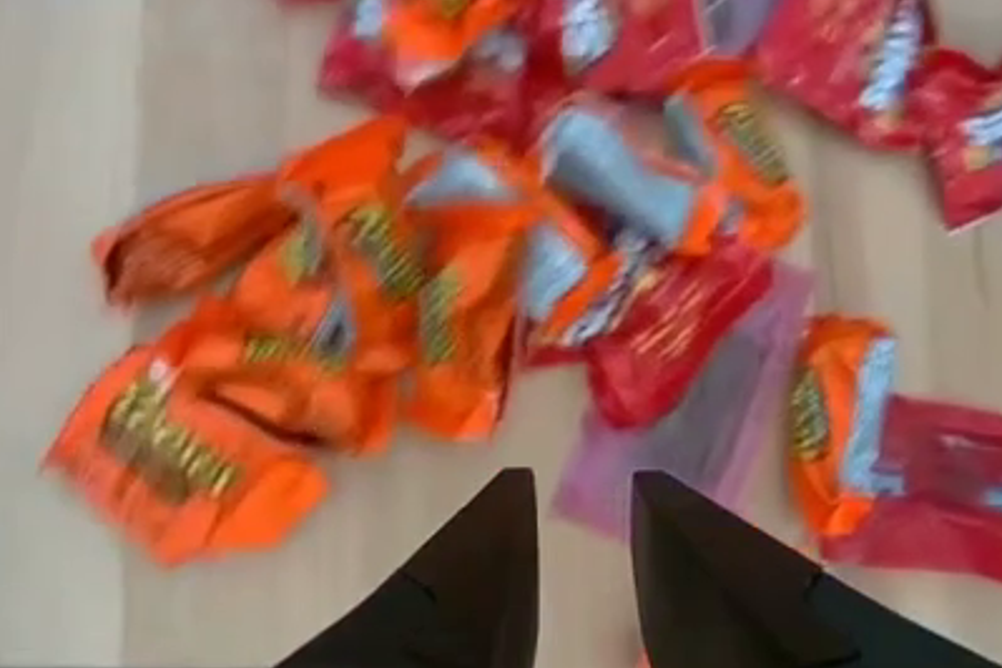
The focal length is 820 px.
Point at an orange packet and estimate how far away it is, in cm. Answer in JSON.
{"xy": [845, 385], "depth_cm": 27.2}
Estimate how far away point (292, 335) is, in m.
0.25
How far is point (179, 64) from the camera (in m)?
0.27
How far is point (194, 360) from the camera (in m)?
0.23
